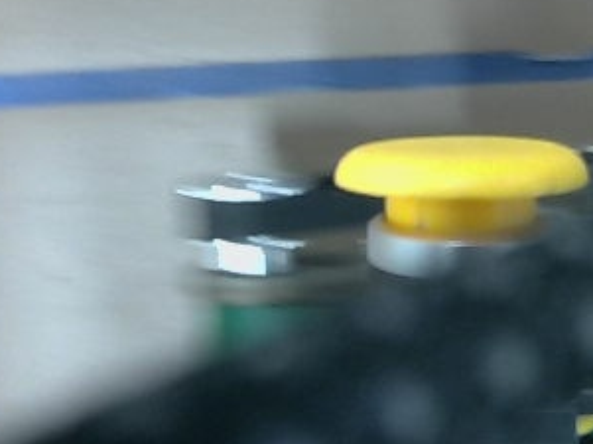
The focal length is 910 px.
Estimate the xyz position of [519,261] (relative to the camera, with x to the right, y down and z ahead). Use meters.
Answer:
(0.034, 0.006, 0.139)

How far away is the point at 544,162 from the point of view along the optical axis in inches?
5.44

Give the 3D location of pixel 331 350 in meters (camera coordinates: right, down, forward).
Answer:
(0.005, 0.018, 0.132)

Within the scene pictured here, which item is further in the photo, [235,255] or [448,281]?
[235,255]

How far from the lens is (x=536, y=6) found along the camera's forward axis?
0.262m

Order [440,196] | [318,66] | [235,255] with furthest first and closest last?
1. [318,66]
2. [235,255]
3. [440,196]

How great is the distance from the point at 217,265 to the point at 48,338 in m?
0.098

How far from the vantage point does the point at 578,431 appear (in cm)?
13.0

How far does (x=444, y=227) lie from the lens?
0.450ft

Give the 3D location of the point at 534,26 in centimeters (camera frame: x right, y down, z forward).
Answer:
(7.0, -5.8, 26.3)

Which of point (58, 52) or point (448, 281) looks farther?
point (58, 52)

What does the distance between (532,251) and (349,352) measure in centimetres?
3.4

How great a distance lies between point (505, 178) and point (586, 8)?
15.0 centimetres

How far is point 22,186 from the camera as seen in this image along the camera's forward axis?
0.922ft

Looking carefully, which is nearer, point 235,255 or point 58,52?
point 235,255

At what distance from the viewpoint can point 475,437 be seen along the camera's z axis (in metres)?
0.128

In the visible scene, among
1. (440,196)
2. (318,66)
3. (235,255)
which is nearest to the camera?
(440,196)

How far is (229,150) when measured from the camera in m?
0.274

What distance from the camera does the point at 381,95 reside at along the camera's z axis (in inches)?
10.61

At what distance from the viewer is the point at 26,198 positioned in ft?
0.924

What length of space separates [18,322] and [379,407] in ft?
0.616

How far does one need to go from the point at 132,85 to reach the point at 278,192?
7.2cm

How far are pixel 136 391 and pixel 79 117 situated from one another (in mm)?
152
